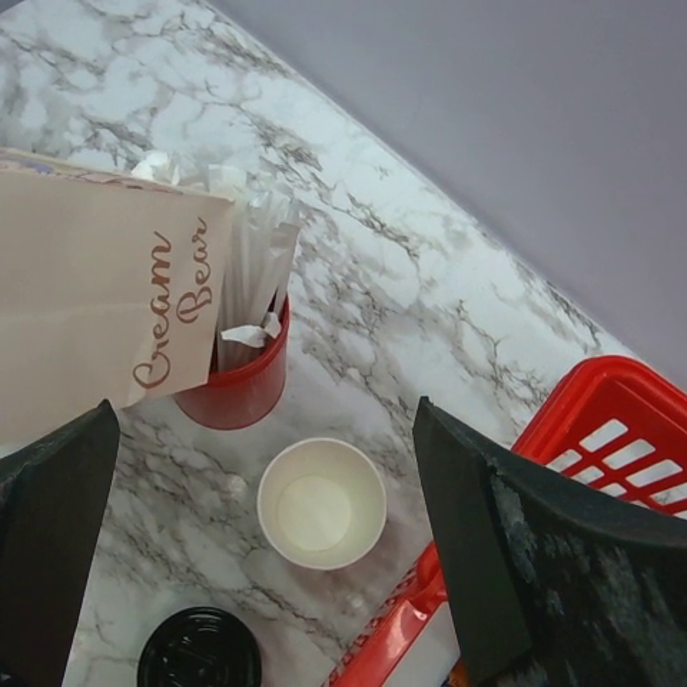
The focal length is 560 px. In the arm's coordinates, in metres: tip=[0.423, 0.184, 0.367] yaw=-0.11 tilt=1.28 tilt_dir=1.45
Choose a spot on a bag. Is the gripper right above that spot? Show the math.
Bag: at (12, 289)
Where the gripper would land: (268, 523)
Gap right in the image ≈ -0.089 m
Gap up in the image ≈ 0.056 m
Image right, in the arm's axes = (cos(yaw), sin(yaw)) = (cos(-0.11), sin(-0.11)) = (0.994, -0.110)
Image up, in the arm's axes = (-sin(yaw), cos(yaw)) = (0.110, 0.994)
Move = gap right · image right + gap up · image up = -0.089 · (0.994, -0.110) + 0.056 · (0.110, 0.994) = (-0.082, 0.065) m
New position = tip + move = (0.423, 0.184) + (-0.082, 0.065) = (0.341, 0.249) m
Length of the move = √((-0.082)² + 0.065²) = 0.105 m
Lined up (within 0.02 m)? 0.105 ≥ 0.02, so no
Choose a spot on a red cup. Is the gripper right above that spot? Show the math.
Red cup: at (236, 397)
Where the gripper would land: (268, 523)
Gap right in the image ≈ -0.024 m
Gap up in the image ≈ 0.091 m
Image right, in the arm's axes = (cos(yaw), sin(yaw)) = (cos(-0.11), sin(-0.11)) = (0.994, -0.110)
Image up, in the arm's axes = (-sin(yaw), cos(yaw)) = (0.110, 0.994)
Move = gap right · image right + gap up · image up = -0.024 · (0.994, -0.110) + 0.091 · (0.110, 0.994) = (-0.014, 0.093) m
New position = tip + move = (0.423, 0.184) + (-0.014, 0.093) = (0.409, 0.277) m
Length of the move = √((-0.014)² + 0.093²) = 0.094 m
Lined up (within 0.02 m)? 0.094 ≥ 0.02, so no
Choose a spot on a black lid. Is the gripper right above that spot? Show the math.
Black lid: at (202, 647)
Where the gripper would land: (268, 523)
Gap right in the image ≈ -0.048 m
Gap up in the image ≈ -0.081 m
Image right, in the arm's axes = (cos(yaw), sin(yaw)) = (cos(-0.11), sin(-0.11)) = (0.994, -0.110)
Image up, in the arm's axes = (-sin(yaw), cos(yaw)) = (0.110, 0.994)
Move = gap right · image right + gap up · image up = -0.048 · (0.994, -0.110) + (-0.081) · (0.110, 0.994) = (-0.057, -0.075) m
New position = tip + move = (0.423, 0.184) + (-0.057, -0.075) = (0.366, 0.109) m
Length of the move = √((-0.057)² + (-0.075)²) = 0.094 m
Lined up (within 0.02 m)? 0.094 ≥ 0.02, so no
